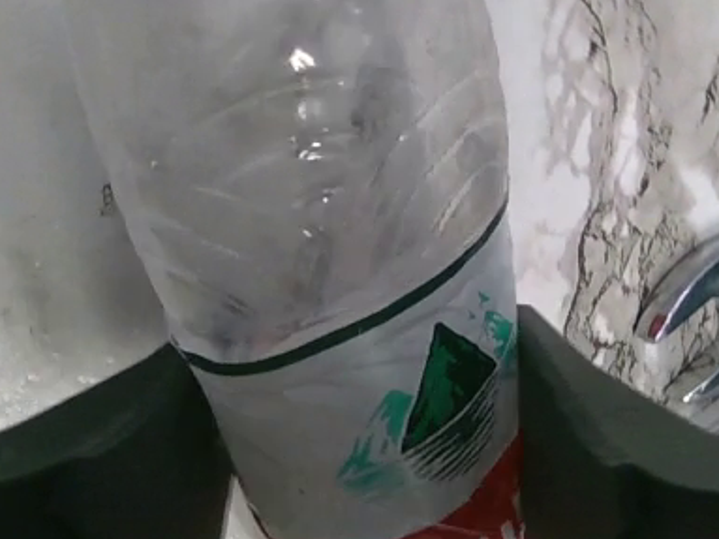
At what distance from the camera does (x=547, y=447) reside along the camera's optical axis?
4.11 inches

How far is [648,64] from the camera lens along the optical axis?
6.72 inches

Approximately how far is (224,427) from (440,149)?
0.170 feet

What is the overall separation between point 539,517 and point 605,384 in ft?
0.084

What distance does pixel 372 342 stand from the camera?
0.101 metres

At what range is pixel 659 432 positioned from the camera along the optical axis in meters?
0.081

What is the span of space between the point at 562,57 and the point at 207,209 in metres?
0.099

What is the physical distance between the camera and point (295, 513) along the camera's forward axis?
0.368 ft

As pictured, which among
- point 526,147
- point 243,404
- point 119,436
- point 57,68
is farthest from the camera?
point 526,147

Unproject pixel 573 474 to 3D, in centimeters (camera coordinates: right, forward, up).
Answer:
(2.6, 8.8, -2.5)

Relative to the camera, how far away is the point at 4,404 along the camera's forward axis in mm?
148

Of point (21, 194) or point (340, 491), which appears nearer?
point (340, 491)

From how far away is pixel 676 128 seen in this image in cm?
18.1

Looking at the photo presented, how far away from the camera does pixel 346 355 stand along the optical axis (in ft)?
0.329

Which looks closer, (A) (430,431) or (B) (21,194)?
(A) (430,431)

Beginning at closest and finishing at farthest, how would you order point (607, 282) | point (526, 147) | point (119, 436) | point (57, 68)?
point (119, 436)
point (57, 68)
point (526, 147)
point (607, 282)

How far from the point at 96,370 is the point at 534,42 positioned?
0.115 meters

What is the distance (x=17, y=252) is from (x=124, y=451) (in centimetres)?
6.7

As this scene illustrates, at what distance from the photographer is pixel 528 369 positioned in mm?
116

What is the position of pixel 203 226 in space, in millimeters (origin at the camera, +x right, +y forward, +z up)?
(-21, 101, 6)

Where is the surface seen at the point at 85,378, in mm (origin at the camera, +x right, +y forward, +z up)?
(-55, 152, -22)

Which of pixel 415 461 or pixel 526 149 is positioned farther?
pixel 526 149
